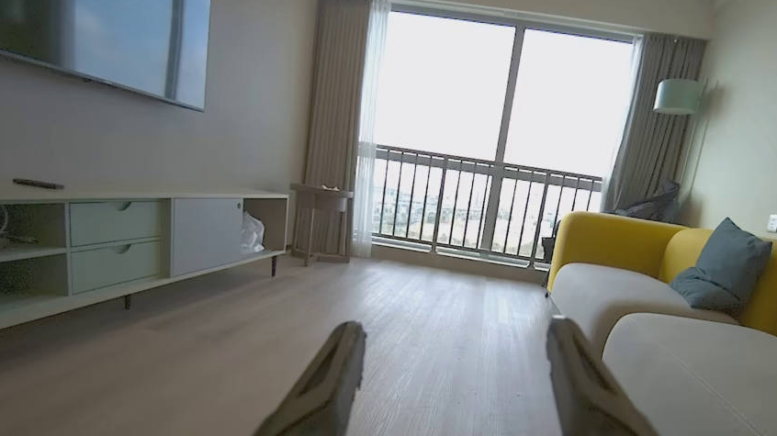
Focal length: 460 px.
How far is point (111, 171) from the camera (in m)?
1.84
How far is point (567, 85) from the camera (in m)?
3.64
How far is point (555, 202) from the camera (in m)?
3.77
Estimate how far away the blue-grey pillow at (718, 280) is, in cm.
169.7
